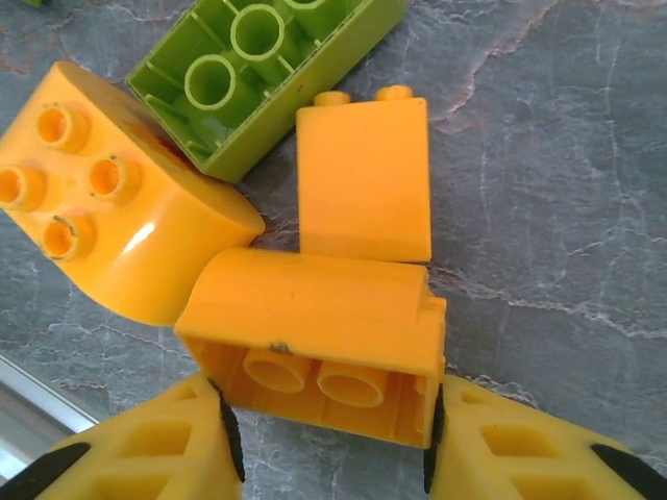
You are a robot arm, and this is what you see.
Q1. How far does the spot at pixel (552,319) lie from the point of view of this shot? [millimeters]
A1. approximately 104 mm

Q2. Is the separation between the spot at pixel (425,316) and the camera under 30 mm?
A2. no

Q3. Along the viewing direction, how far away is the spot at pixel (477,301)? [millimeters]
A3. approximately 107 mm

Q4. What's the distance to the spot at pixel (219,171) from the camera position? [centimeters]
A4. approximately 10.1 cm

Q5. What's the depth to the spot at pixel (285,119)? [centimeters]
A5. approximately 10.3 cm

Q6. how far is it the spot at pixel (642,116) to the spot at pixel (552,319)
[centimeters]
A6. approximately 5.5 cm

